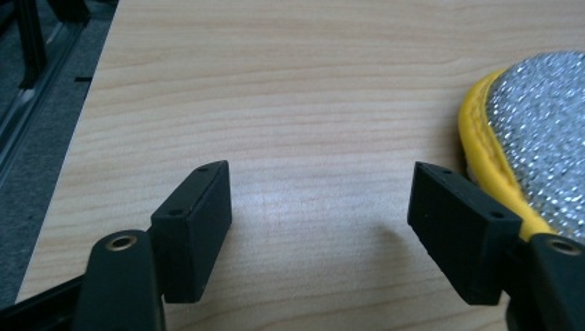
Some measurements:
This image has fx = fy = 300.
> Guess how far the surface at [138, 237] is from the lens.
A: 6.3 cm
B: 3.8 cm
A
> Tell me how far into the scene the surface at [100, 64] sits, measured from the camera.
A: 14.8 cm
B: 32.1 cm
A
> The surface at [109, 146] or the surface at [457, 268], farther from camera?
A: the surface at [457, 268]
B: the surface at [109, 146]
B
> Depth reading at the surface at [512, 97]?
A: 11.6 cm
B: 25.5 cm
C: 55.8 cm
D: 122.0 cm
A
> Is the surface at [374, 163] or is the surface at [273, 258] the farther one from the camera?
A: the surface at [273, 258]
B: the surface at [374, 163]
B
